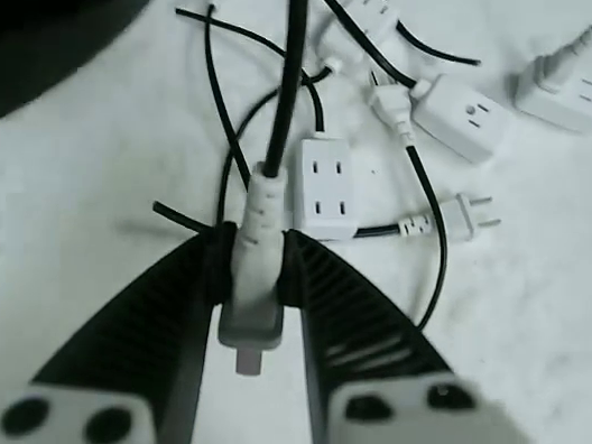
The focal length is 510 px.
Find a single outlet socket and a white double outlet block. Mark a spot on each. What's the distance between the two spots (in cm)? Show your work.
Single outlet socket: pixel (465, 120), depth ≈ 27.3 cm
White double outlet block: pixel (325, 187), depth ≈ 25.2 cm
Difference in the image plane ≈ 8.5 cm
Depth difference = 27.3 - 25.2 = 2.1 cm
Total distance = √(difference in the image plane² + depth difference²) = √(8.5² + 2.1²) = 8.8 cm
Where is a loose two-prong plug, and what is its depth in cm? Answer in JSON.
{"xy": [460, 214], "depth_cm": 26.0}
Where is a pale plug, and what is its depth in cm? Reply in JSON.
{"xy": [250, 293], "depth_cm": 12.3}
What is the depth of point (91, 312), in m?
0.23
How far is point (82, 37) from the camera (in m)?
0.11
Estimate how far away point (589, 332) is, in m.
0.25
